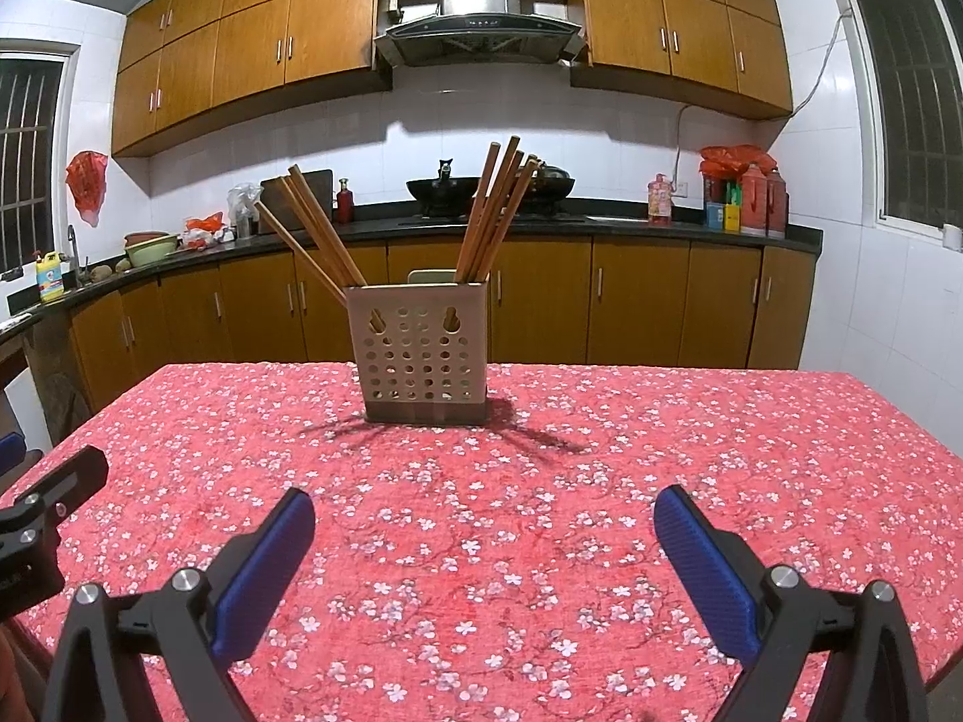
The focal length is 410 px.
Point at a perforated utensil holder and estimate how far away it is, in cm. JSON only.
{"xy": [418, 368], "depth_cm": 39.1}
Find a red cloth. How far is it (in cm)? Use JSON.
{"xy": [485, 598], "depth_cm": 22.2}
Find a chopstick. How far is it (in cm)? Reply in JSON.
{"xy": [470, 241], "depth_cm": 32.4}
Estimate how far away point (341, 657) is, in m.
0.178
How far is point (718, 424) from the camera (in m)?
0.402
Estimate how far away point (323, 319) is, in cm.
152.3
